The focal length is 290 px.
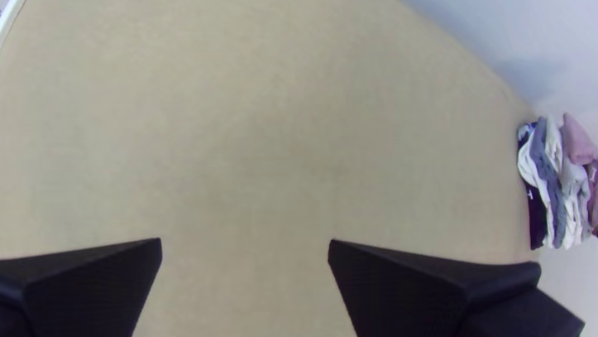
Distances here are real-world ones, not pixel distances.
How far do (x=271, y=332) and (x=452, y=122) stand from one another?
396 mm

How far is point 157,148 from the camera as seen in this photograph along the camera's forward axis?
23.7 centimetres

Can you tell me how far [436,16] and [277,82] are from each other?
404 millimetres

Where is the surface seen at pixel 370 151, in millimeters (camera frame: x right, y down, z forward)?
(86, -20, 333)

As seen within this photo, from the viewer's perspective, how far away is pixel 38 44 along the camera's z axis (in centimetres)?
18.8

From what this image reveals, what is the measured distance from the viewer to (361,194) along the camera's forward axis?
320mm

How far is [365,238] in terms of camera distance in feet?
1.041

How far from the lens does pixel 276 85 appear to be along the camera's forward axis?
293 mm

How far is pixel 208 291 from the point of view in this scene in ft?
0.792

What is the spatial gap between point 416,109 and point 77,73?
420mm

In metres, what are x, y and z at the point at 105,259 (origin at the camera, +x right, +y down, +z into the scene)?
(-0.049, 0.024, 0.058)

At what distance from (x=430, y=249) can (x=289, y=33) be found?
1.107ft

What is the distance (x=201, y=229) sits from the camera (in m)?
0.246

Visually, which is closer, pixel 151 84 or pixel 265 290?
pixel 151 84

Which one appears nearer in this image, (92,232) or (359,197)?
(92,232)

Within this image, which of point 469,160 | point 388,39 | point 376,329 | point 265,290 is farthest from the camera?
point 469,160

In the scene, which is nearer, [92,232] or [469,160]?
[92,232]

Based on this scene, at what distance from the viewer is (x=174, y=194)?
0.786 ft

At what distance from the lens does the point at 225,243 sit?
25.3cm

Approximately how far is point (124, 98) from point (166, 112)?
4.5cm

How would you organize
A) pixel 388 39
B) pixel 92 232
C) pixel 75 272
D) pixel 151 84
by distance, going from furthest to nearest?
pixel 388 39, pixel 151 84, pixel 92 232, pixel 75 272

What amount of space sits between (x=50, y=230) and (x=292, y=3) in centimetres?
37.2

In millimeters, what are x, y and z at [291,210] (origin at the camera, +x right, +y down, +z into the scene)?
(-7, 42, 283)
